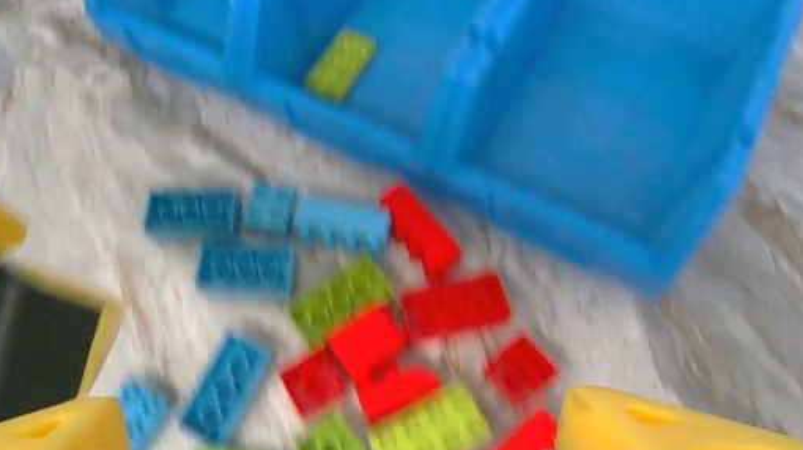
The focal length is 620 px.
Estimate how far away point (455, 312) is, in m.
0.378
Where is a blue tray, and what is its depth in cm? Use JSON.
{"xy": [583, 29], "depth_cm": 48.8}
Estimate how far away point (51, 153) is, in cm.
49.3
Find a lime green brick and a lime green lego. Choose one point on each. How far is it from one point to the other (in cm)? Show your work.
Lime green brick: pixel (350, 54), depth ≈ 49.0 cm
Lime green lego: pixel (444, 427), depth ≈ 35.0 cm
Difference across the image ≈ 24.8 cm
Depth difference = 49.0 - 35.0 = 14.0 cm
Straight-line distance = √(difference across the image² + depth difference²) = √(24.8² + 14.0²) = 28.5 cm
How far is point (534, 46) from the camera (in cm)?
45.9
